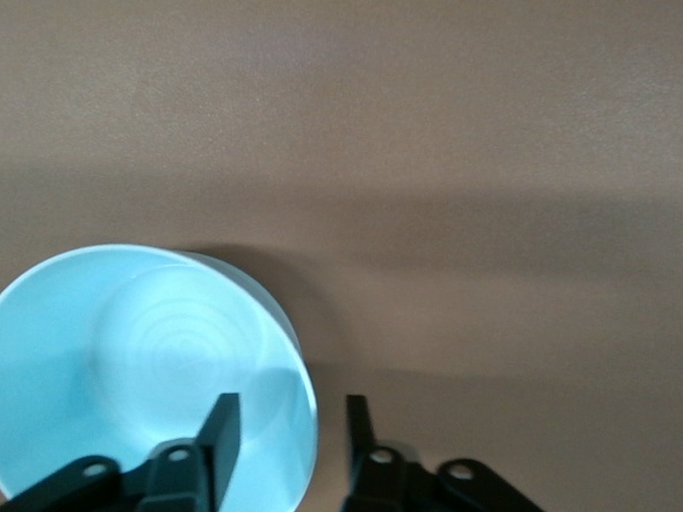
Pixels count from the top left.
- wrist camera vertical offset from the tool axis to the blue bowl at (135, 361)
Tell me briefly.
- Looks like 14 millimeters up.
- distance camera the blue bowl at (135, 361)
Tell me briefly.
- Estimated at 185 millimeters.
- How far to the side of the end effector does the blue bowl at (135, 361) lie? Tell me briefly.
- 67 millimeters left, roughly.
